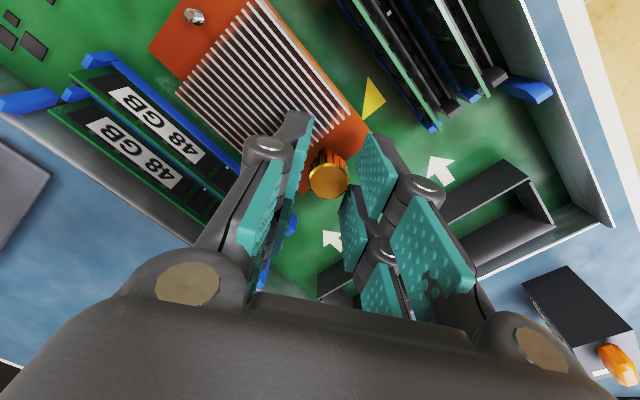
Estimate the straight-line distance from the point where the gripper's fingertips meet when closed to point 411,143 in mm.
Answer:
75

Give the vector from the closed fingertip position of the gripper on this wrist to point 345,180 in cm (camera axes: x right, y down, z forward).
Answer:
(0.9, -0.3, 0.4)

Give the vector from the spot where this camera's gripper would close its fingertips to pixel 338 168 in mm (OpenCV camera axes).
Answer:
(5, -8, 1)

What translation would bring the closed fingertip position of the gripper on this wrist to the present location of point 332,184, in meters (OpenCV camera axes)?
(0.003, -0.001, 0.005)

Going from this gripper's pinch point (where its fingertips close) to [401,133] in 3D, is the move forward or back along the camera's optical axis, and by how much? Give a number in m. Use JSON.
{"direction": "forward", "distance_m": 0.040}

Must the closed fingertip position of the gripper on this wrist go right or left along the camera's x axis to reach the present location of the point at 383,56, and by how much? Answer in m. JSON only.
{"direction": "right", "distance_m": 0.026}

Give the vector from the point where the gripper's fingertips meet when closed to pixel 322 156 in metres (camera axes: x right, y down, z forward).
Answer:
(-0.002, -0.015, 0.009)

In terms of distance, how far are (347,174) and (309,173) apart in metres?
0.018

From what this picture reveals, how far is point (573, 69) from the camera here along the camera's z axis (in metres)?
0.157

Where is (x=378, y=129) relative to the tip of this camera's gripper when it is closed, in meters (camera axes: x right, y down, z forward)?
(0.032, -0.036, 0.039)

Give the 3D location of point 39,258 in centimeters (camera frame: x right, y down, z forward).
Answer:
(-24.6, 5.1, 24.0)

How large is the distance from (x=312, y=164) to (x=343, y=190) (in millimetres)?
20

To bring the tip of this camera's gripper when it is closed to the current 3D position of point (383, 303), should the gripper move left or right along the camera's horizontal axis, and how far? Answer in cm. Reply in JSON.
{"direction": "right", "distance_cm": 1.7}

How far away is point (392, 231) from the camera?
9.5cm

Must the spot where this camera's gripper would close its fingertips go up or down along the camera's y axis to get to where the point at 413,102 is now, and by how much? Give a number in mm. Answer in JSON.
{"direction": "up", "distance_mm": 43}

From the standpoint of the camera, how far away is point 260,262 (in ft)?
0.304

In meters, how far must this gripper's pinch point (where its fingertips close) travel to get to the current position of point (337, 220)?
0.080

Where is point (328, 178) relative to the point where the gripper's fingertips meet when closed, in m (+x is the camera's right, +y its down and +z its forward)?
(0.001, -0.004, 0.004)

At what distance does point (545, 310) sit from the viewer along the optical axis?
0.223 metres

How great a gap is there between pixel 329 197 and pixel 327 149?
3.2 centimetres
